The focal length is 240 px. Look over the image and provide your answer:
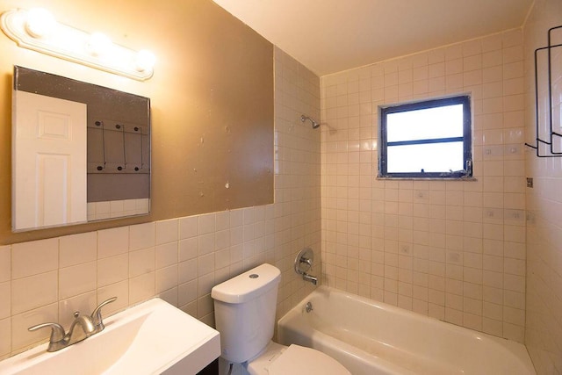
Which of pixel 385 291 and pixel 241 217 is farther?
pixel 385 291

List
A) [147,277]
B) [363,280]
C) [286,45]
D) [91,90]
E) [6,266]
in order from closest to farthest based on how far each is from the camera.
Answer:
[6,266] → [91,90] → [147,277] → [286,45] → [363,280]

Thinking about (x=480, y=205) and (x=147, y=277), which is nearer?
(x=147, y=277)

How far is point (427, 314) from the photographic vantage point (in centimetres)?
194

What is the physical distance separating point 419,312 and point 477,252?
2.20ft

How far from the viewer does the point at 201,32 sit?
4.27 ft

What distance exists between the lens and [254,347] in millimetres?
1357

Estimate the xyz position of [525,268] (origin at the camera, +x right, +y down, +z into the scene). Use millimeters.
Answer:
(1672, 552, 1612)

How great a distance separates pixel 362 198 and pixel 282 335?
53.1 inches

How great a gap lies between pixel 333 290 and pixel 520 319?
1330mm

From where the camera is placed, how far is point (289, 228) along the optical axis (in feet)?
6.42

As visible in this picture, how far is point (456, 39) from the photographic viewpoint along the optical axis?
175 cm

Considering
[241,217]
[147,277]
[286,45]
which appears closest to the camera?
[147,277]

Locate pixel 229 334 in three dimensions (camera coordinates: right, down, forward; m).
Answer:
(-0.28, 0.80, 1.28)

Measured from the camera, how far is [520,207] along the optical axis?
1.62 m

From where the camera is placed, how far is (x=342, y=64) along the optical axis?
213 centimetres

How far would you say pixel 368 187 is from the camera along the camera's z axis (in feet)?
7.13

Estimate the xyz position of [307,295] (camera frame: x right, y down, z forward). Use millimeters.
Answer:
(249, 1003, 2189)

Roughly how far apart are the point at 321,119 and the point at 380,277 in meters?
1.60

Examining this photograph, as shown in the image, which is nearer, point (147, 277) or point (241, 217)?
point (147, 277)

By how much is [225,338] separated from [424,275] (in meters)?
1.63

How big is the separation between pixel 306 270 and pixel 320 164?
105 cm

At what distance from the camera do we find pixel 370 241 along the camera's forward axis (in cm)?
217
